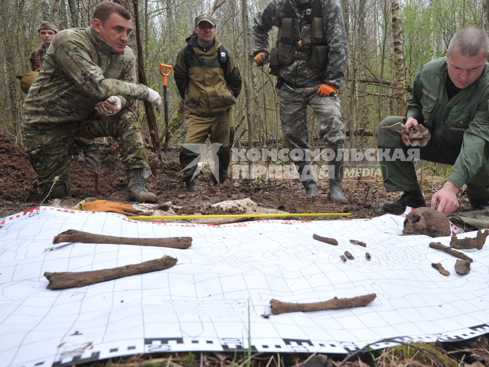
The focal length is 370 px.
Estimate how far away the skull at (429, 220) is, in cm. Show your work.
Edge pixels: (403, 222), (450, 226)
Actual span ≈ 29.6 cm
Span in pixels = √((450 - 403)² + (226 - 222)²) = 47 px
Depth = focal length × actual span / span in pixels = 370 × 29.6 / 47 = 233.0 cm
